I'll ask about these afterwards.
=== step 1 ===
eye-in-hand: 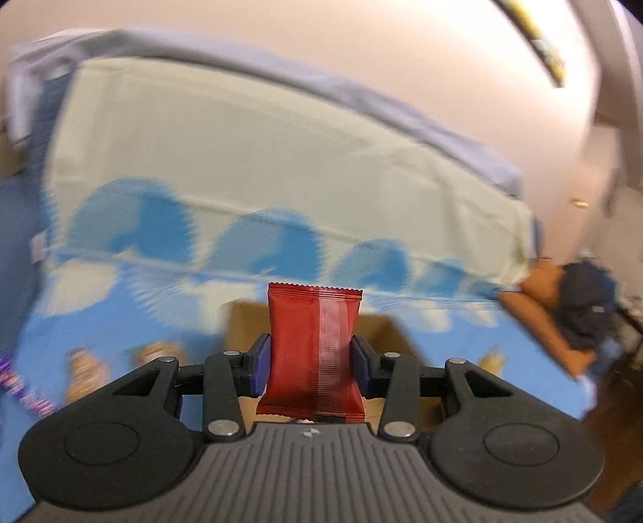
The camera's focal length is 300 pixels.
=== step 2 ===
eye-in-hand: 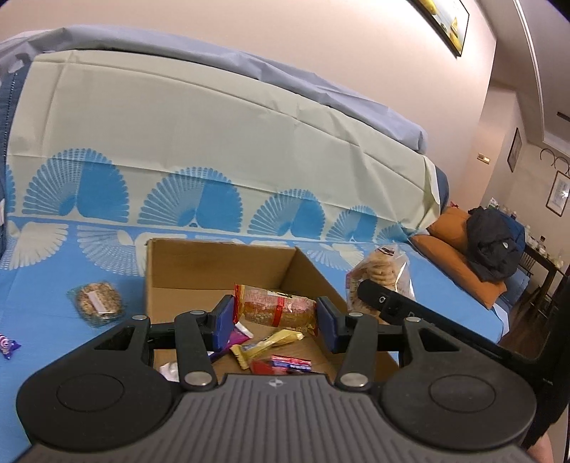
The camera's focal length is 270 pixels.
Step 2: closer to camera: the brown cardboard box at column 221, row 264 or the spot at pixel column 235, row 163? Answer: brown cardboard box at column 221, row 264
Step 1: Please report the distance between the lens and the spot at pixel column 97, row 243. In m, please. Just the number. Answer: 0.459
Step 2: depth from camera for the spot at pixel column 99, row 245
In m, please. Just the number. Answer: 0.483
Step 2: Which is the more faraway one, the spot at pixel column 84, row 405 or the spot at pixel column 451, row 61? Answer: spot at pixel column 451, row 61
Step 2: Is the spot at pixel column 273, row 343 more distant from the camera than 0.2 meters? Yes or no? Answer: Yes
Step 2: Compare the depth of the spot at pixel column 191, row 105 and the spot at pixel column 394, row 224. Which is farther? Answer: spot at pixel column 394, row 224
